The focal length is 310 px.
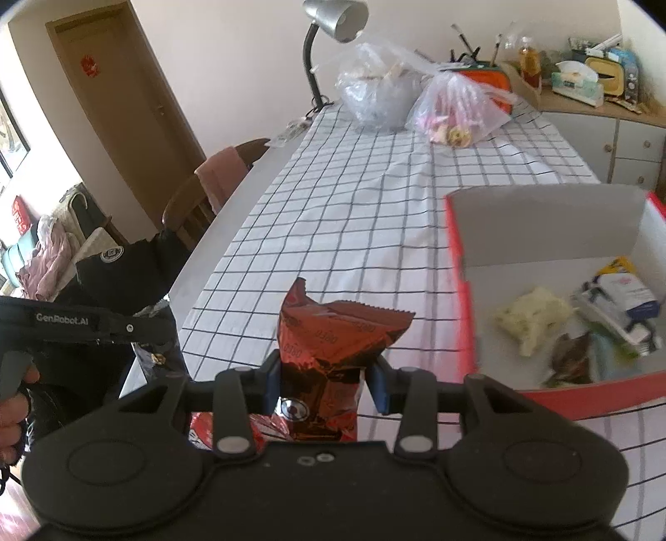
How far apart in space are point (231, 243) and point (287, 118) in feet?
2.538

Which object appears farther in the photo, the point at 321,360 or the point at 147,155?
the point at 147,155

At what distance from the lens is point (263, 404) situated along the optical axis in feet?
0.311

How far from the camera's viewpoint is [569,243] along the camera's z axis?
11.44 inches

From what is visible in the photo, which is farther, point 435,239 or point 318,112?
point 318,112

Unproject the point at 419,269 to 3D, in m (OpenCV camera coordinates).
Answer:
(0.115, -0.017, 0.378)

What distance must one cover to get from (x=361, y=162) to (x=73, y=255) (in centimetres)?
178.7

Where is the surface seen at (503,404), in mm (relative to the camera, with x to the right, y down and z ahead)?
(50, 34, 73)

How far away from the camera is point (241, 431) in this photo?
0.061 m

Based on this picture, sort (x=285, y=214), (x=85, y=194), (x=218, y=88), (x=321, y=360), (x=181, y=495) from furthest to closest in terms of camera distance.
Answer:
(x=85, y=194)
(x=218, y=88)
(x=285, y=214)
(x=321, y=360)
(x=181, y=495)

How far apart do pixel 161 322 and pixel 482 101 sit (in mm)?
627

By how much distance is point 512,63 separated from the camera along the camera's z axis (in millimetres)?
654

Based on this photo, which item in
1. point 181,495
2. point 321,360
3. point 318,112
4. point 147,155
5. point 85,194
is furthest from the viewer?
point 147,155

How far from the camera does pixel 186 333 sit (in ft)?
1.408

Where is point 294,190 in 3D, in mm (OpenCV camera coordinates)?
(-69, -191, 618)

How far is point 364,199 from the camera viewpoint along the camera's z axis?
517 millimetres

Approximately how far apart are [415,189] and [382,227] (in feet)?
0.351

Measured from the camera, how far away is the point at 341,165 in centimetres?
63.9

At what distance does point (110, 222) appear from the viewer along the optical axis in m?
1.641

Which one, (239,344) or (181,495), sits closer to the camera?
(181,495)

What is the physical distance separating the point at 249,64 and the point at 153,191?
1.576 meters

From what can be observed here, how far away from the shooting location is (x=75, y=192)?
4.673 feet

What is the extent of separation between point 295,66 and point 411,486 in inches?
47.17
